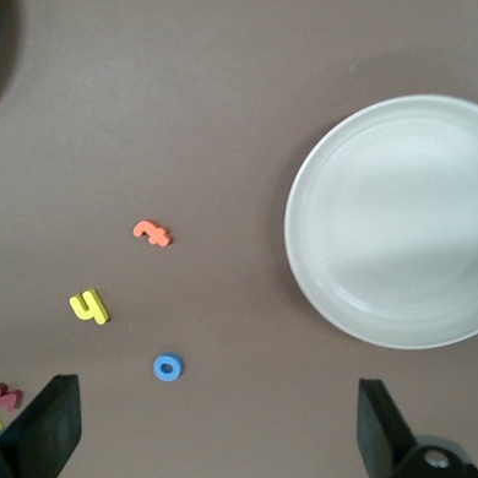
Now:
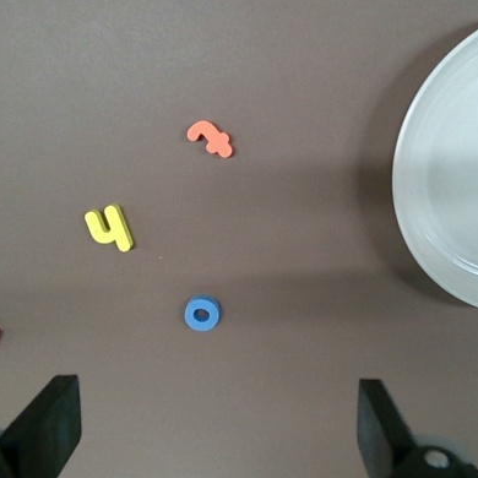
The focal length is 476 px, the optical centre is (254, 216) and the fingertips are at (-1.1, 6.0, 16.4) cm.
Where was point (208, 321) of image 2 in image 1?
[172, 373]
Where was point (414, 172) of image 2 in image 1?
[306, 241]
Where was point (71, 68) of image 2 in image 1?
[47, 193]
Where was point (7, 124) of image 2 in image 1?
[8, 239]
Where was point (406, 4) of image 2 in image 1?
[281, 114]
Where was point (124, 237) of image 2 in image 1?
[100, 313]
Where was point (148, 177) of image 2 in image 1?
[111, 266]
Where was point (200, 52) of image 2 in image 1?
[136, 168]
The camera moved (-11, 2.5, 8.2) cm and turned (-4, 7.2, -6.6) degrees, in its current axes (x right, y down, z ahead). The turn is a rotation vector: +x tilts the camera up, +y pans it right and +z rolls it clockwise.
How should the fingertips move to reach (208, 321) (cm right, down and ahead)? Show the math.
In image 1: (172, 373)
Lens distortion: small
Without the rotation = (172, 373) rotated by (4, -7.2, 6.6) degrees = (95, 327)
Disparity in x = 95 - 208 = -113 px
Pixels from centre = 95 - 254 = -159 px
Depth = (focal length * move right - pixels from centre * move ahead) / disparity = (476 * (-11) - (-159) * 8.2) / (-113) = (-5236 - (-1303.8)) / (-113) = -3932.2 / (-113) = 34.8 cm
Right of the camera = (x - centre x) * depth / focal length = (208 - 254) * 34.8 / 476 = -3.4 cm
Down from the camera = (y - centre y) * depth / focal length = (321 - 216) * 34.8 / 476 = 7.7 cm
From the fingertips = (right, down, depth) - fingertips = (-3.4, 7.7, 34.8) - (-1.1, 6.0, 16.4) = (-2.3, 1.7, 18.4) cm
Between the fingers? no
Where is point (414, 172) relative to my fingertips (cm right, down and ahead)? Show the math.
In image 1: (306, 241)
Lens distortion: small
Without the rotation = (306, 241) rotated by (4, -7.2, 6.6) degrees = (245, 210)
Disparity in x = 245 - 414 = -169 px
Pixels from centre = 245 - 254 = -9 px
Depth = (focal length * move right - pixels from centre * move ahead) / disparity = (476 * (-11) - (-9) * 8.2) / (-169) = (-5236 - (-73.8)) / (-169) = -5162.2 / (-169) = 30.5 cm
Right of the camera = (x - centre x) * depth / focal length = (414 - 254) * 30.5 / 476 = 10.3 cm
Down from the camera = (y - centre y) * depth / focal length = (172 - 216) * 30.5 / 476 = -2.8 cm
From the fingertips = (right, down, depth) - fingertips = (10.3, -2.8, 30.5) - (-1.1, 6.0, 16.4) = (11.4, -8.8, 14.1) cm
Between the fingers? no
